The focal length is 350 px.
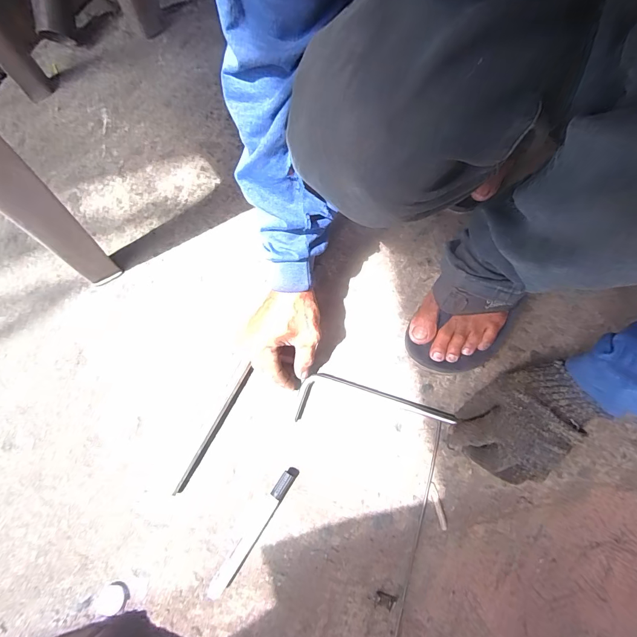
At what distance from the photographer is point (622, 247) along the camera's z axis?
0.181 meters

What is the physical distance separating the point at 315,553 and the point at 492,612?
0.191 m

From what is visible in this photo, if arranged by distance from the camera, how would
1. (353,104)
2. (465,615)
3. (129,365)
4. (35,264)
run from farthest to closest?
(35,264)
(129,365)
(465,615)
(353,104)

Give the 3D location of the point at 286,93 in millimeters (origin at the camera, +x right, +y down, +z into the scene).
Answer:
(-27, -189, 294)

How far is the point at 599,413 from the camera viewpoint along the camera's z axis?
328 mm

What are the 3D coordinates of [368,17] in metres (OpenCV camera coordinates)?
(0.030, -0.178, 0.207)

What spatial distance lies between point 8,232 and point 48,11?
0.405 m

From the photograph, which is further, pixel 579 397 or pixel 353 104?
pixel 579 397

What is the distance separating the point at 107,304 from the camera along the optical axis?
48.9 cm

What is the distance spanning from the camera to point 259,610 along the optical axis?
1.227 feet

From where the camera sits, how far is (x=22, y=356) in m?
0.467

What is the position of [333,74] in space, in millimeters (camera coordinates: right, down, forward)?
(9, -147, 211)

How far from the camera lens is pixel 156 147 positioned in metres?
0.572

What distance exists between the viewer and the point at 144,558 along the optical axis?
0.385 metres

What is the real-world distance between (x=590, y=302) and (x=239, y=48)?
496 mm

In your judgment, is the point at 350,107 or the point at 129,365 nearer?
the point at 350,107

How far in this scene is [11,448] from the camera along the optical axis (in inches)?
16.87

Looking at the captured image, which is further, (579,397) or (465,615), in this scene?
(465,615)

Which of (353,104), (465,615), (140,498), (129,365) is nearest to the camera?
(353,104)

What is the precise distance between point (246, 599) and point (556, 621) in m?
0.322

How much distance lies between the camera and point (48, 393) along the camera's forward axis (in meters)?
0.449

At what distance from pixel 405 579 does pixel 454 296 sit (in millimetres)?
317

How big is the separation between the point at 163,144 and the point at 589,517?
2.530ft
